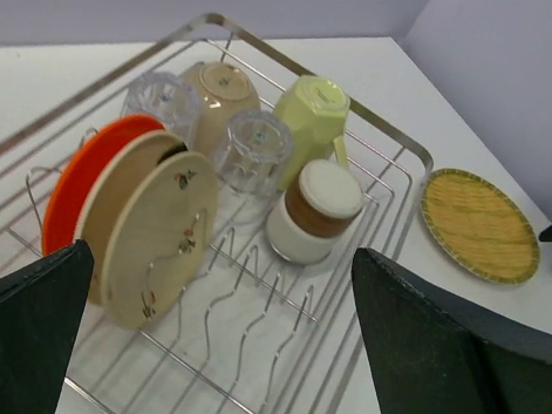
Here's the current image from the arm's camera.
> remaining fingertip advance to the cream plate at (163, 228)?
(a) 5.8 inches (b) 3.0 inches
a
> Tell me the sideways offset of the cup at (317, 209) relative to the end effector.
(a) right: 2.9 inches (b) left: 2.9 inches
a
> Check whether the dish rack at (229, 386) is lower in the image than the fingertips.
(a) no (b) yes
b
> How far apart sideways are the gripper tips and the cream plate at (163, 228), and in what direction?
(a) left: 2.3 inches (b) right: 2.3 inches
a
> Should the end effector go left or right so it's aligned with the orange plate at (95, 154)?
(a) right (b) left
b
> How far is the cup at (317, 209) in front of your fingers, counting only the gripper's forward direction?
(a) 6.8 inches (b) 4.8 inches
a
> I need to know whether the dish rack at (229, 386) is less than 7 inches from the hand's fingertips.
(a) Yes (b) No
b
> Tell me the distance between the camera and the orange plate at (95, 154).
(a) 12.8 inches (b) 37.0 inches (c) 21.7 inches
a
